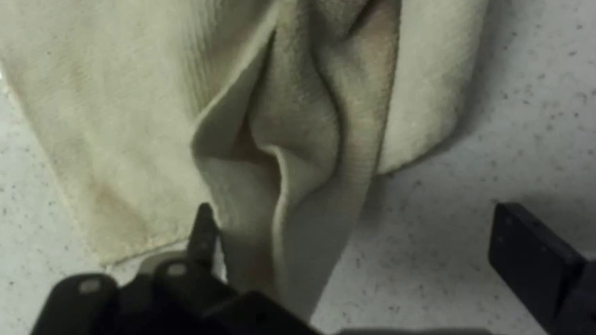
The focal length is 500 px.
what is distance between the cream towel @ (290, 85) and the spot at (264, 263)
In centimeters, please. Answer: 5.2 centimeters.
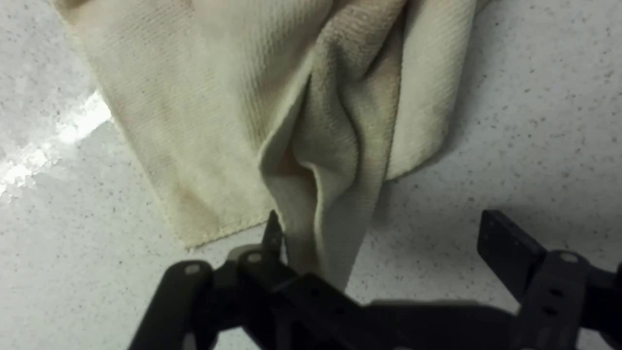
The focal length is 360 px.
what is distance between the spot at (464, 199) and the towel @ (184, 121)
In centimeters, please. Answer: 14.2 centimeters.
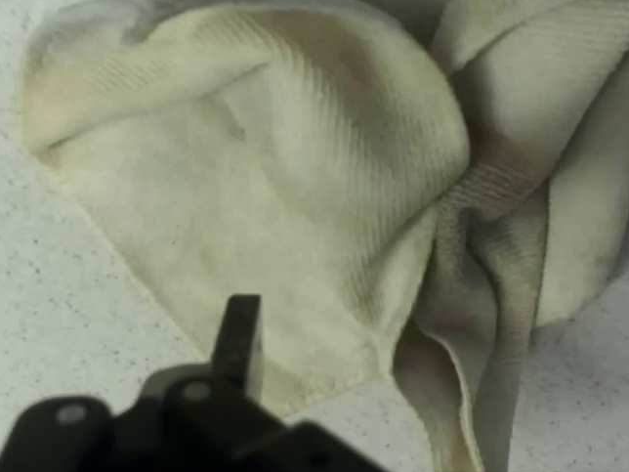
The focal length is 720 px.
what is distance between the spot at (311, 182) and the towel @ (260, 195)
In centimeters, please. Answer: 4.6 centimeters.
